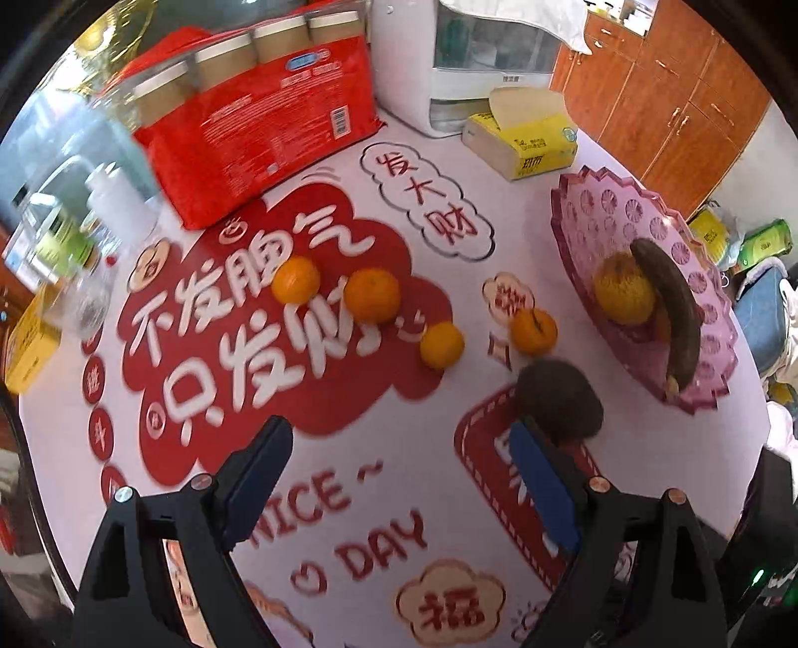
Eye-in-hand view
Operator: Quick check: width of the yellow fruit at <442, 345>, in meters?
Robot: Close to 0.034 meters.
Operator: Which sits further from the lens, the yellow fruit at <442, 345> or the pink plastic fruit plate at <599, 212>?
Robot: The pink plastic fruit plate is further.
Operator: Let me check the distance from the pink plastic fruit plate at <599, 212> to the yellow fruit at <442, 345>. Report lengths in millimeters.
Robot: Around 254 millimeters.
